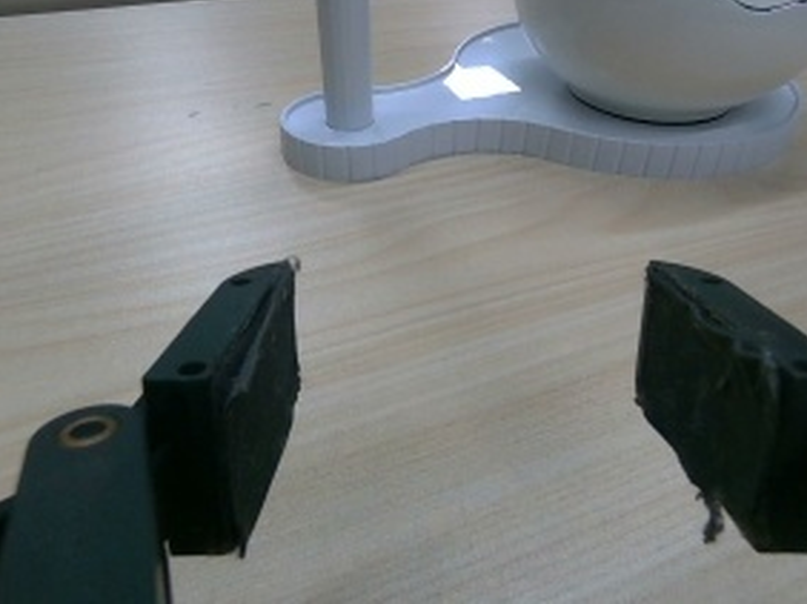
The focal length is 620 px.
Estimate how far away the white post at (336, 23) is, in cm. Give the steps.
True size ≈ 1.8 cm
Opposite edges: (318, 24), (367, 23)
Apparent size = √((367 - 318)² + (24 - 23)²) = 49 px
Distance = focal length · true size / apparent size = 620 · 1.8 / 49 = 22.8 cm
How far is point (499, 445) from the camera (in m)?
0.149
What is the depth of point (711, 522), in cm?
13.2
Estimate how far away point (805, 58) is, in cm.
23.4
